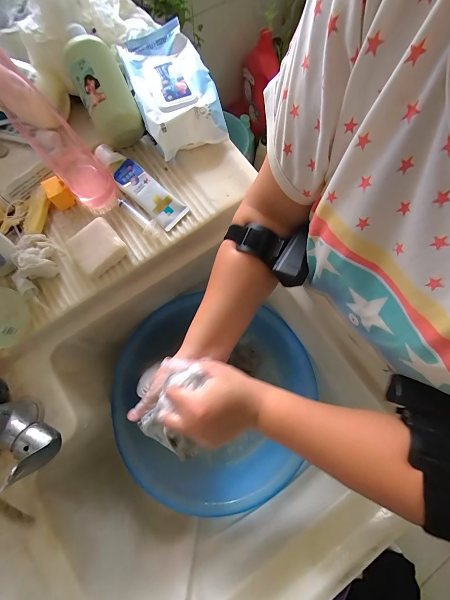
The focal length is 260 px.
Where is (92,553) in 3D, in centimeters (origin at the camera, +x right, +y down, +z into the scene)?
(-19.2, 36.6, 37.9)

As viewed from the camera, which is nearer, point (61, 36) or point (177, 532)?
point (61, 36)

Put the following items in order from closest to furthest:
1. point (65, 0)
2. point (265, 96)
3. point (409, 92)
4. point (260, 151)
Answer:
point (409, 92) < point (265, 96) < point (65, 0) < point (260, 151)

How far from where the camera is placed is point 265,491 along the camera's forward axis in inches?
17.29

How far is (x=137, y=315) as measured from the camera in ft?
1.60

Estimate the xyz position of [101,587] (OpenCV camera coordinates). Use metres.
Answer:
(-0.167, 0.390, 0.355)

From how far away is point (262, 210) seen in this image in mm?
297

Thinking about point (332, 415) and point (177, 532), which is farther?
point (177, 532)

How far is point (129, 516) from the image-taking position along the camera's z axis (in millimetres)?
462

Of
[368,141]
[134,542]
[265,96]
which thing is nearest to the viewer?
[368,141]

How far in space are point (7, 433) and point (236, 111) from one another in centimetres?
177.5

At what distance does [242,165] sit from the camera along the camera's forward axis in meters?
0.41

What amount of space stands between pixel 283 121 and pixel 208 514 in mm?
551

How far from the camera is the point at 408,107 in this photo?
0.16 meters

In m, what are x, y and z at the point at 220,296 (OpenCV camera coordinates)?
(-0.005, -0.004, 0.301)

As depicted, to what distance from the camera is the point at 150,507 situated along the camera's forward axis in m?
0.50

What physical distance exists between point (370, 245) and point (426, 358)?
0.326 feet

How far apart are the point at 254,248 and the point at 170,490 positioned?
0.43 meters

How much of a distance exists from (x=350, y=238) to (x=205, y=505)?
0.47 metres

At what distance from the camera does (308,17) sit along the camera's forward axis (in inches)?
7.42

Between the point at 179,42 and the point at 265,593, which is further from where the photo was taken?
the point at 179,42

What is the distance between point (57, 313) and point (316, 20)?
416 millimetres

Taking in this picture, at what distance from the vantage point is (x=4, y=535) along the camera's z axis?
31.6 centimetres
